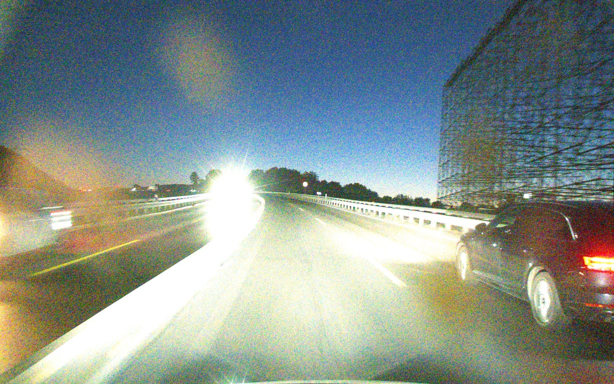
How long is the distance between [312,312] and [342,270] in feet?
11.7

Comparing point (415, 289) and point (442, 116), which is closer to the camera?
point (415, 289)

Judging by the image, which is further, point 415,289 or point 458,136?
point 458,136

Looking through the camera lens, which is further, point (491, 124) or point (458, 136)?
point (458, 136)

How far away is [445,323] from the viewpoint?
630 centimetres

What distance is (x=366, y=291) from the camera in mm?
8110

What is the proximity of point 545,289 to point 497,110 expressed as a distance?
40.0m

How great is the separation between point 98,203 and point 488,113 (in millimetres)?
38931

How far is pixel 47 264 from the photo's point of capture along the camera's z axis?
1045 centimetres

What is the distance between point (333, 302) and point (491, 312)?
2103 mm

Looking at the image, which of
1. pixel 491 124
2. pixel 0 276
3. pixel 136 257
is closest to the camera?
pixel 0 276

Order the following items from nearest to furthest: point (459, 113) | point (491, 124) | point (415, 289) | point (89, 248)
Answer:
point (415, 289), point (89, 248), point (491, 124), point (459, 113)

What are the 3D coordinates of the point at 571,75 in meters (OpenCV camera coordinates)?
(14.82, -6.17, 29.52)

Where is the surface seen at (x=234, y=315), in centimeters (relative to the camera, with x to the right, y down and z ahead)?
(-97, 149, 642)

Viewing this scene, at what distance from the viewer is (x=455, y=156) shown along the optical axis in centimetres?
5689

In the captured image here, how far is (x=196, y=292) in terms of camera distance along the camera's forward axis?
754 cm

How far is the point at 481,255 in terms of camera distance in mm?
8172

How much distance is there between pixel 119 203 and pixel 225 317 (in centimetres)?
2210

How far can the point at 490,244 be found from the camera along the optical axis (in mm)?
7564

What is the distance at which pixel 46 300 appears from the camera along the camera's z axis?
719cm

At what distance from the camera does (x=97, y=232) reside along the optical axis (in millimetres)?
18578

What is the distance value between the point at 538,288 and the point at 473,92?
48.6 metres

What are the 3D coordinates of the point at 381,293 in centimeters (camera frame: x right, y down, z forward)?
(107, 154, 793)
